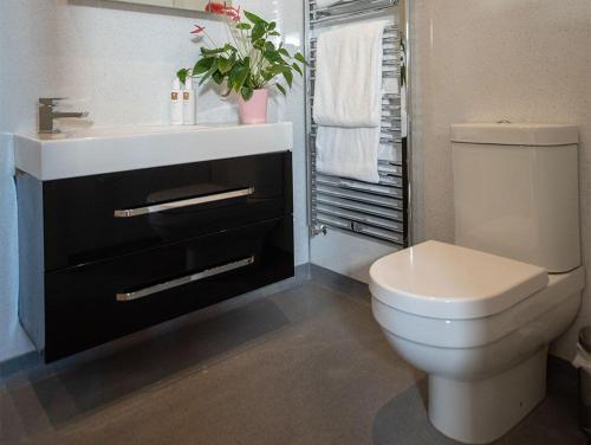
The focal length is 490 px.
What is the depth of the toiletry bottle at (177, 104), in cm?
182.0
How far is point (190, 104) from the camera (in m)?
1.84
